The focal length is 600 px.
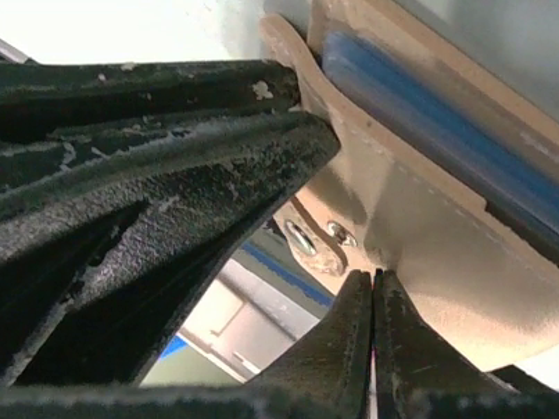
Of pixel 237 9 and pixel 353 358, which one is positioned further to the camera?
pixel 237 9

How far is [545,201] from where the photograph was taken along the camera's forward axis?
85mm

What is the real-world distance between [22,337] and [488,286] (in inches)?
3.01

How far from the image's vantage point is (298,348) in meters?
0.095

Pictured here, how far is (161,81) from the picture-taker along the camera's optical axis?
99 millimetres

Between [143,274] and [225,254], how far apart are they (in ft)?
0.050

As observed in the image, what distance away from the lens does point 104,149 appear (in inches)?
3.47

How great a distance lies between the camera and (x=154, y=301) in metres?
0.114

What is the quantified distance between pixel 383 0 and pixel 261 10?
36mm

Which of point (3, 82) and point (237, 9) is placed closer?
point (3, 82)

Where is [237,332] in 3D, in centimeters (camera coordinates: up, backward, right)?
(-11.5, -57.4, -3.7)

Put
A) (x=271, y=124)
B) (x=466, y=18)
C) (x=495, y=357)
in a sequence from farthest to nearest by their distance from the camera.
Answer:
(x=495, y=357) > (x=271, y=124) > (x=466, y=18)

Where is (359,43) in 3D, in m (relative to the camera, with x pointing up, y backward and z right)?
(0.026, -0.094, 0.013)

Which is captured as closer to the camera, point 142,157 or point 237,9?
point 142,157

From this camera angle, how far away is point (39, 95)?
9.0 cm

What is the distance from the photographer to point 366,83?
0.313 ft

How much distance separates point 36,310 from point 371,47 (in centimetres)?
6.6

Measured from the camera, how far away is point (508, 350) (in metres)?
0.115

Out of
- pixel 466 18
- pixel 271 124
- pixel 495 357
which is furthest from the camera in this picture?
pixel 495 357

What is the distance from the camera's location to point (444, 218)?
0.098 meters

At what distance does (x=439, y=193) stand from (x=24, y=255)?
6.2 centimetres

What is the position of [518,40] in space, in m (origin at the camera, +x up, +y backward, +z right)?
(0.022, -0.073, 0.031)
